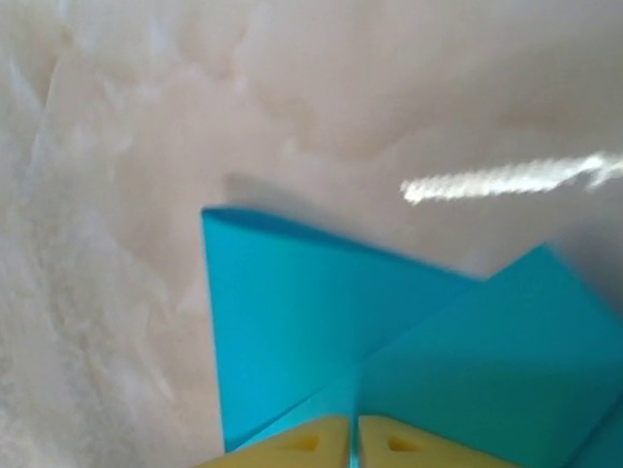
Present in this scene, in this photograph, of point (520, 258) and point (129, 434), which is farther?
point (129, 434)

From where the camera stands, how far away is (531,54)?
6.1 cm

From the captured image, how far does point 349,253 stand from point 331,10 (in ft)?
0.118

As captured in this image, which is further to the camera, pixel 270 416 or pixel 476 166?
pixel 270 416

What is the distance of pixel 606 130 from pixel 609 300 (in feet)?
0.063

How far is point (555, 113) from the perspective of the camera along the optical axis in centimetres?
6.0

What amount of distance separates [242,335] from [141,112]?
0.054 m

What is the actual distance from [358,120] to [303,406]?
0.054 meters

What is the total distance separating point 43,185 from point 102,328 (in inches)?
1.94

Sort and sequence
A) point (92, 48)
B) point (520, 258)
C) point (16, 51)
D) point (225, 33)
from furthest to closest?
point (16, 51), point (92, 48), point (225, 33), point (520, 258)

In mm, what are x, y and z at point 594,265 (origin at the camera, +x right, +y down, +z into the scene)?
(32, 4, 61)

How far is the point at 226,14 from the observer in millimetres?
97

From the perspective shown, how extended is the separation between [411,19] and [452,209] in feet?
0.083

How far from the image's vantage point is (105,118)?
13.9cm

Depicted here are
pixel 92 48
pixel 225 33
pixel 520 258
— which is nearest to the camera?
pixel 520 258

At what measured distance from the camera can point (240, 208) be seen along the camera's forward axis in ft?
0.351

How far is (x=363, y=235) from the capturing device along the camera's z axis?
86mm

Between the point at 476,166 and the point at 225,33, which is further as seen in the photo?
the point at 225,33

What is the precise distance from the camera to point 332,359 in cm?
9.4

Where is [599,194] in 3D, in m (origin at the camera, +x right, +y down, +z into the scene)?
(0.032, -0.004, 0.059)

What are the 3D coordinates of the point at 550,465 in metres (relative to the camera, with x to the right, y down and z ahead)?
(0.030, 0.029, 0.068)

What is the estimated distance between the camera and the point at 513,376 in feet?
0.227

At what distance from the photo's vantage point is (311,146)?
8.9cm
